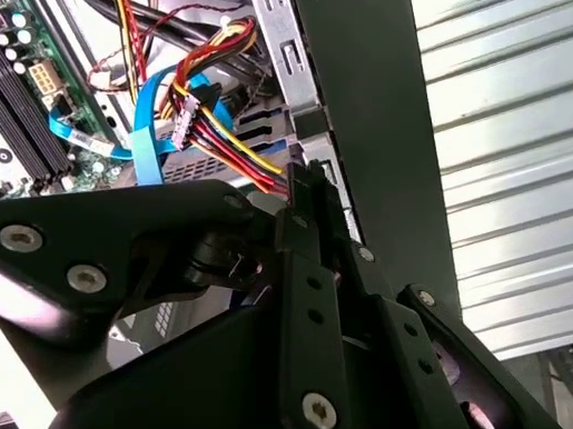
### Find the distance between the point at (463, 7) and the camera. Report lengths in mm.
The camera is 308 millimeters from the point at (463, 7).

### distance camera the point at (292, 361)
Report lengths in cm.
Roughly 7.0 centimeters.

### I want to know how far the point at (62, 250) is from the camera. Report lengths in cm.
7.2 centimeters, roughly.

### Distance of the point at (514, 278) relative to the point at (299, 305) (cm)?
42.0 centimeters or so.

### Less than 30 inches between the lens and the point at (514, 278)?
yes

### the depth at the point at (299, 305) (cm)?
I'd say 8.5 centimeters.

